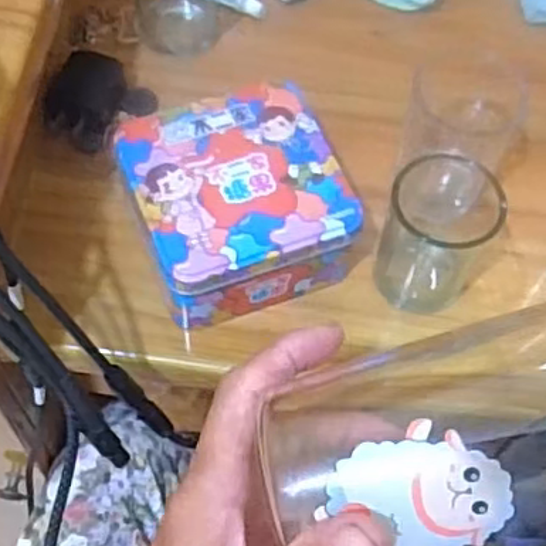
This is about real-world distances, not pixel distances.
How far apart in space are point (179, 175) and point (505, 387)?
204 millimetres

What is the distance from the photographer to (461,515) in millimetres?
237

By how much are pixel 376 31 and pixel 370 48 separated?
0.01 metres

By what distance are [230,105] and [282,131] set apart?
0.03 meters

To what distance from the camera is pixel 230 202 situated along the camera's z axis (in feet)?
1.32

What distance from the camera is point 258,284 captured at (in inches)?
16.08

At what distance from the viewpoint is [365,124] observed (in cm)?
49.3

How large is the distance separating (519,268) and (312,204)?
0.424 ft

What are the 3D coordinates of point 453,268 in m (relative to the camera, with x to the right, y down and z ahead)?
(0.095, -0.001, 0.439)

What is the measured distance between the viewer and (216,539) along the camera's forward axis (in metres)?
0.26

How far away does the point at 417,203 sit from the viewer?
1.496 ft

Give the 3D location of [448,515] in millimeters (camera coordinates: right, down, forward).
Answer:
(52, 72, 238)

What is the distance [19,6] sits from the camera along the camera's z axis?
0.39 metres

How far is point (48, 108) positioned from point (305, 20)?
0.565ft

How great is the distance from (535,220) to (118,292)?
233 millimetres

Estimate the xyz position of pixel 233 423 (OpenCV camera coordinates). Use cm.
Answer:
(-1.4, 5.2, 27.9)

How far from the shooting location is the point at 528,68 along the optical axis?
1.717ft

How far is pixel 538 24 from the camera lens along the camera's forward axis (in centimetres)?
54.2
